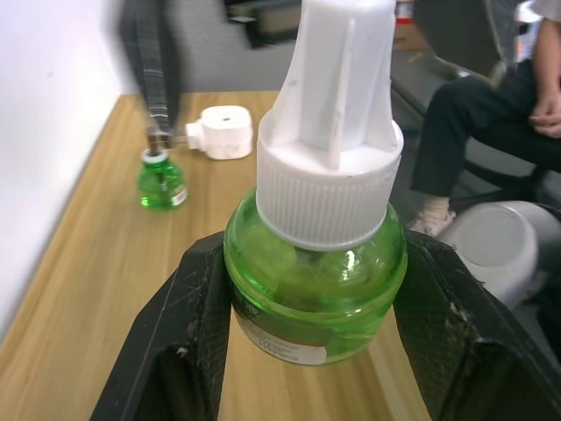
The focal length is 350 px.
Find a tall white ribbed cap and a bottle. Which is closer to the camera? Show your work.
Tall white ribbed cap: at (330, 146), depth ≈ 5.7 cm
Bottle: at (160, 181), depth ≈ 31.2 cm
Comparison: 5.7 < 31.2
Closer to the camera: tall white ribbed cap
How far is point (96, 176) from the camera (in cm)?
35.6
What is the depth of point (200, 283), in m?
0.066
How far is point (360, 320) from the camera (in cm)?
7.1
